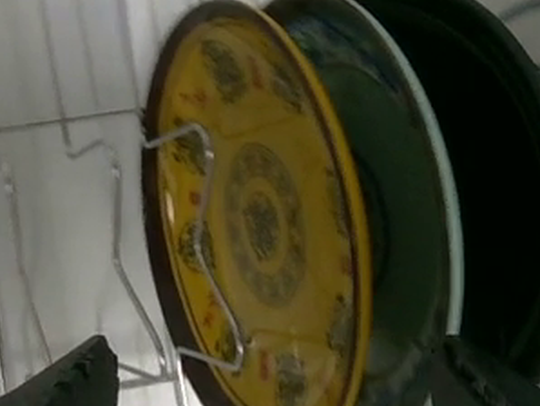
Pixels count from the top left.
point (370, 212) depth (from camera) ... 0.214 m.
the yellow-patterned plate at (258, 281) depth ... 0.244 m.
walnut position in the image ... Not in the image.
